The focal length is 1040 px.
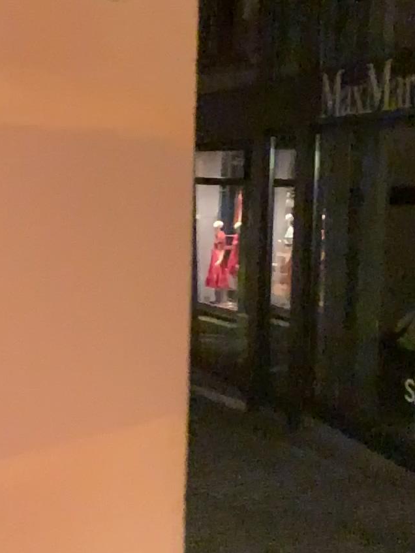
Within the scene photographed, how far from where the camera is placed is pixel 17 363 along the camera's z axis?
2.44m

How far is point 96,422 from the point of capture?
2.72 m

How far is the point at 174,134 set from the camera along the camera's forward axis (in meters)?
2.94

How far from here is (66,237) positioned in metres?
2.56

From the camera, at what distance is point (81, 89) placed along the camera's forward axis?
8.38 feet

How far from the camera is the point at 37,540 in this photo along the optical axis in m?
2.54

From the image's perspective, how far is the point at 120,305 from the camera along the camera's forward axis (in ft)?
9.13

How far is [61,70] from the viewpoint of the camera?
248cm
